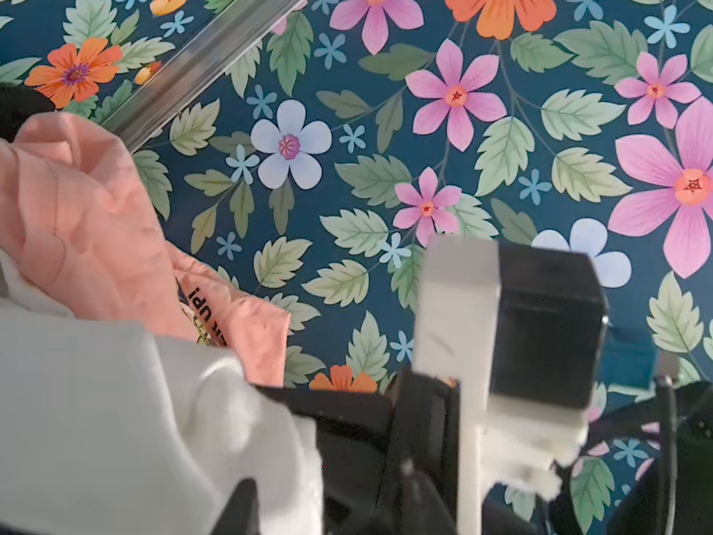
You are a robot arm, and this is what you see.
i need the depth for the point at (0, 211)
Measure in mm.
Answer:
About 256 mm.
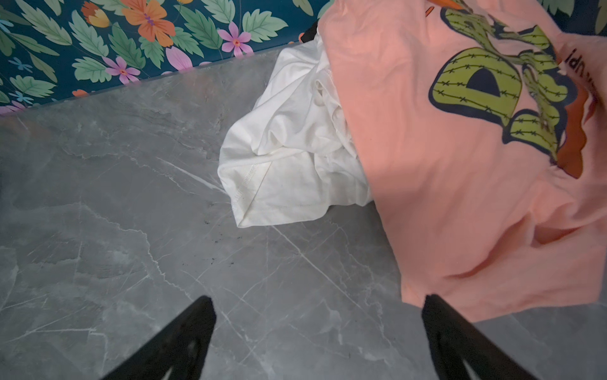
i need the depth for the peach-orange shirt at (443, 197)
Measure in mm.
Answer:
About 184 mm.
